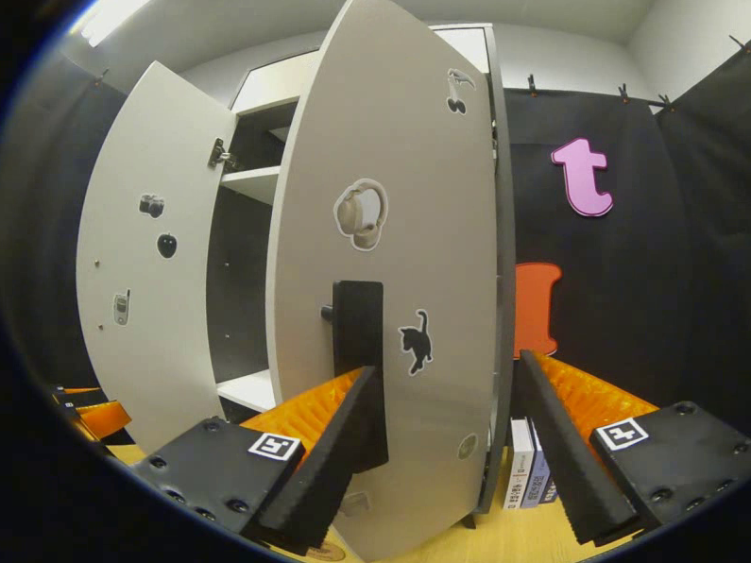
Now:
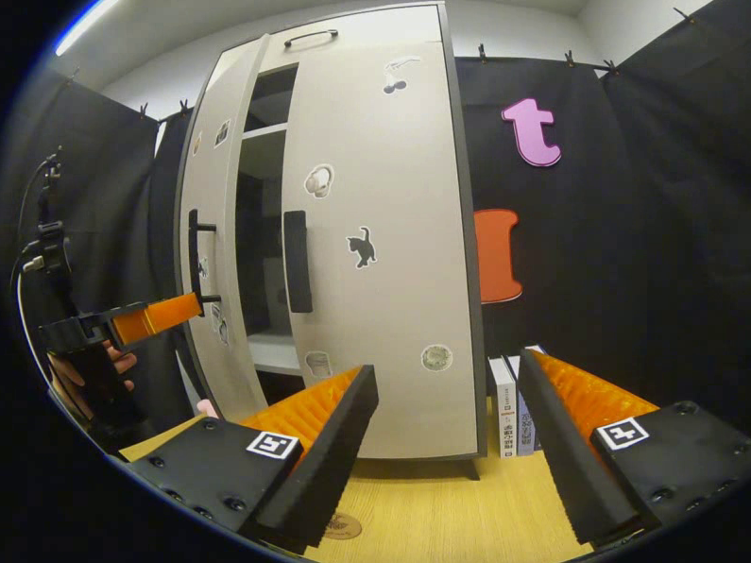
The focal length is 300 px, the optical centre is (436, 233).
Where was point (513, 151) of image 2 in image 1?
[562, 199]
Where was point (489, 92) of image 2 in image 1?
[539, 130]
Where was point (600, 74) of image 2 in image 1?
[654, 111]
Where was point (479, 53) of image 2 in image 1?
[529, 85]
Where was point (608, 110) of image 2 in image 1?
[663, 152]
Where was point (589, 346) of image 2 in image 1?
hidden
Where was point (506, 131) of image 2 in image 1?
[556, 176]
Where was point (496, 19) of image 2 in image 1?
[545, 47]
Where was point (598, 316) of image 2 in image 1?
[632, 379]
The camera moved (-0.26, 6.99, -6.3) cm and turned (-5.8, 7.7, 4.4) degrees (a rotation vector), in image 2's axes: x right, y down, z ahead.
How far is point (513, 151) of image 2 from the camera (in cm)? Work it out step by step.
Same point in image 1: (562, 199)
Lens distortion: too large to triangulate
Estimated depth: about 86.5 cm
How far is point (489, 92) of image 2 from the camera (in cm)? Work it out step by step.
Same point in image 1: (539, 130)
Lens distortion: too large to triangulate
Estimated depth: about 89.2 cm
